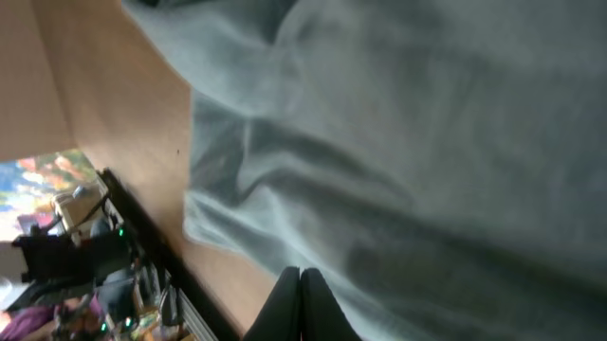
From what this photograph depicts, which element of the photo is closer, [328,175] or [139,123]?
[328,175]

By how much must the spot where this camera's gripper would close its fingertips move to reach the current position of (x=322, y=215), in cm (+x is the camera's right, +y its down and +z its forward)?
(0.7, -2.0, 0.4)

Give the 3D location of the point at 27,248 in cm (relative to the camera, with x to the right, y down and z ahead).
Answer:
(-33.6, 9.7, 37.4)

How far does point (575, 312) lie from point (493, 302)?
1.5cm

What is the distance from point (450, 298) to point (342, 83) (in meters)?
0.063

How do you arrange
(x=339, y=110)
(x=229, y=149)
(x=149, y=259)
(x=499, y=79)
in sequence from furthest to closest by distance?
(x=149, y=259) > (x=229, y=149) > (x=339, y=110) > (x=499, y=79)

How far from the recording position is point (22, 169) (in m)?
2.324

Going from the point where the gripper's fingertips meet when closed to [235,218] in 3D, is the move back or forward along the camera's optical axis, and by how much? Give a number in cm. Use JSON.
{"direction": "forward", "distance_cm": 3.5}

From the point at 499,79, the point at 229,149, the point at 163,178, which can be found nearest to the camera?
the point at 499,79

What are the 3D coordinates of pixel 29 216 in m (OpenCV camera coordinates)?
(-2.145, 0.374, 2.413)

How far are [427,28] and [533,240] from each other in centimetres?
5.1

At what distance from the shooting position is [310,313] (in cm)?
6.4

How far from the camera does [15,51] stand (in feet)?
2.356

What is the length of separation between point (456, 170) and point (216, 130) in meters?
0.109

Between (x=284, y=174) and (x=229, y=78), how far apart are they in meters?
0.040

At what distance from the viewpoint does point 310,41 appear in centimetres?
8.5

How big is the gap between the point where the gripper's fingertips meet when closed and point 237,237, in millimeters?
45

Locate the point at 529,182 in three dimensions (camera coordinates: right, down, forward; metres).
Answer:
(0.047, 0.003, 0.063)

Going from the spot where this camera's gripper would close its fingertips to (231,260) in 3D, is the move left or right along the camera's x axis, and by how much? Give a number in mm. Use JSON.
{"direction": "left", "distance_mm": 64}

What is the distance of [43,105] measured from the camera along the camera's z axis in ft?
2.538

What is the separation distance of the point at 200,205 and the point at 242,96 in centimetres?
5.5

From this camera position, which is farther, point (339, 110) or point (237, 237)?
point (237, 237)

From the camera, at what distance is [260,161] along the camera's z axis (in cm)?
12.3

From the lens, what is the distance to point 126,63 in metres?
0.350

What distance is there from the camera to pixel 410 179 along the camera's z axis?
0.081 m

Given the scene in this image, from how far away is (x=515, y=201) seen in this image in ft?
0.216
